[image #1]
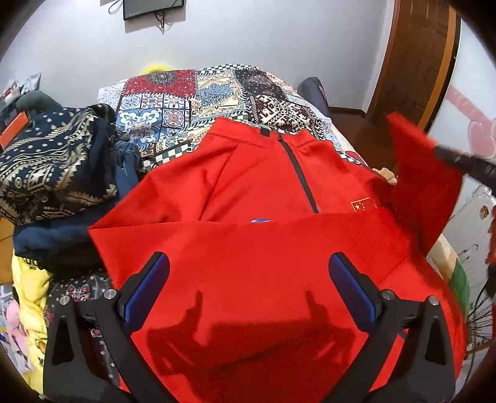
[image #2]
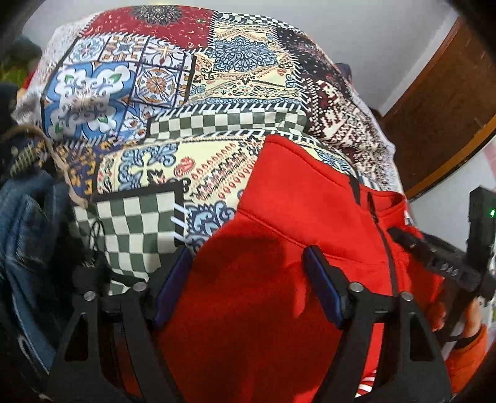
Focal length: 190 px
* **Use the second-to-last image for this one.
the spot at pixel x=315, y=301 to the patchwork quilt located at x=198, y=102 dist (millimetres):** 586
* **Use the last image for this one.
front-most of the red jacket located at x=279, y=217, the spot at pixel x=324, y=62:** red jacket located at x=279, y=217
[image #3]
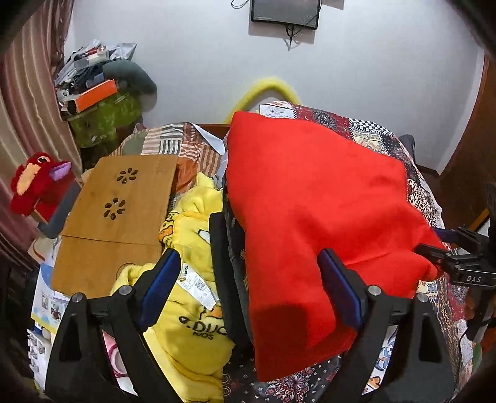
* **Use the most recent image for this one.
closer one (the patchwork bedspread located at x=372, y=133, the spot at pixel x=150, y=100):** patchwork bedspread located at x=372, y=133
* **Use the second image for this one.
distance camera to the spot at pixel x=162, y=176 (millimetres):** 128
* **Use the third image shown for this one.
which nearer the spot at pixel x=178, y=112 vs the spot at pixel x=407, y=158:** spot at pixel x=407, y=158
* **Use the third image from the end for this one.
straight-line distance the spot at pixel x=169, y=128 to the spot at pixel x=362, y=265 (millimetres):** 536
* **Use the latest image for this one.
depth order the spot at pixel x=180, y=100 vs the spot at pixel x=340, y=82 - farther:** spot at pixel x=180, y=100
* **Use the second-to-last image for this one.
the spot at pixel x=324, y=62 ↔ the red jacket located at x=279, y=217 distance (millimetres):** 379
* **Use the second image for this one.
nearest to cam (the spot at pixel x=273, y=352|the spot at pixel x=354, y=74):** spot at pixel x=273, y=352
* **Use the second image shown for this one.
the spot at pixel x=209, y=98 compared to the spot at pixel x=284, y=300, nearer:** spot at pixel x=284, y=300
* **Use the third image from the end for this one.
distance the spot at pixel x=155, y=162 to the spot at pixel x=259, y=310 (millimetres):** 334
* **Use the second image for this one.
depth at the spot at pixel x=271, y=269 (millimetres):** 98
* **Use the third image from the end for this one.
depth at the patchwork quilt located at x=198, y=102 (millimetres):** 525
